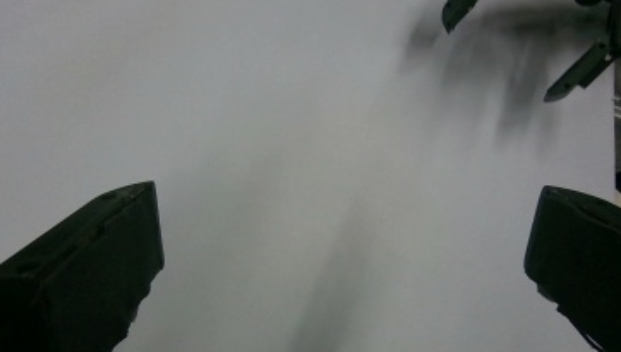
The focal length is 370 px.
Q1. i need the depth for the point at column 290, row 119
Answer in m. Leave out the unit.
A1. 0.256

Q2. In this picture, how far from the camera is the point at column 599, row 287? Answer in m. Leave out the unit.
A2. 0.070

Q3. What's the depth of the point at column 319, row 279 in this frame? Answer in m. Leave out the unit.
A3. 0.201

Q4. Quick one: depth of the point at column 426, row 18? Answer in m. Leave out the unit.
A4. 0.327

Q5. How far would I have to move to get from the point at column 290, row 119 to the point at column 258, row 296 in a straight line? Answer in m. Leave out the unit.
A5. 0.120

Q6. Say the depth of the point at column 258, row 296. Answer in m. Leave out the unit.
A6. 0.194

